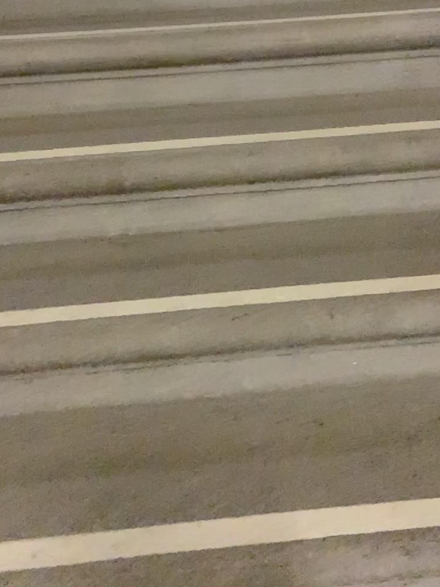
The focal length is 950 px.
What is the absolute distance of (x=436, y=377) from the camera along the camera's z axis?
4.63 ft

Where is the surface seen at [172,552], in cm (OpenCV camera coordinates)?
(-5, 29, 111)

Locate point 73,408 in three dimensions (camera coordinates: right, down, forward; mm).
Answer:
(-208, 163, 1378)

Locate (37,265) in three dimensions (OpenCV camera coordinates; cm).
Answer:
(-29, -4, 152)

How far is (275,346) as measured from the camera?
138 centimetres

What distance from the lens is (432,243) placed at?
1535 mm

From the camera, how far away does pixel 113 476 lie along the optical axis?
1257 millimetres

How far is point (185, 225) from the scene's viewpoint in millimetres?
1609

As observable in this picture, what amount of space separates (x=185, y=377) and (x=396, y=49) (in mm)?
874

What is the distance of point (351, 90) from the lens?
5.83 feet

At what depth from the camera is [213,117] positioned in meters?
1.73

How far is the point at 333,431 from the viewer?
4.37 ft

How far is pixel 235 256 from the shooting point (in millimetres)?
1543
